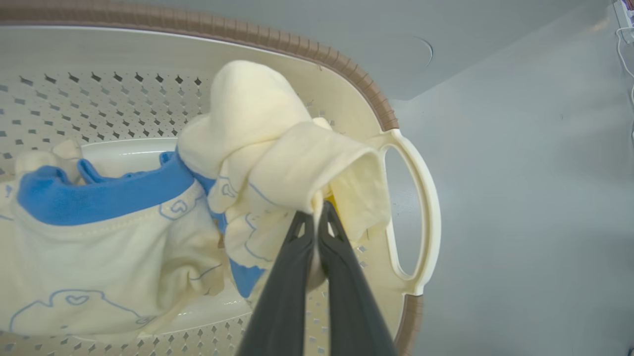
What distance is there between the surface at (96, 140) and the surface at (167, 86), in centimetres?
Around 9.1 centimetres.
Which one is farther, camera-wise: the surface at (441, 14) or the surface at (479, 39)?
Probably the surface at (479, 39).
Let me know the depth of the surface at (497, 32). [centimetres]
Looks like 20.6 centimetres.
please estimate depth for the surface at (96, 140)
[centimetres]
It's roughly 19.7 centimetres from the lens.
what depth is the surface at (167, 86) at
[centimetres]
The camera is 16.8 centimetres from the surface at (167, 86).
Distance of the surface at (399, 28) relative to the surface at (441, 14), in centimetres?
~3.1 centimetres
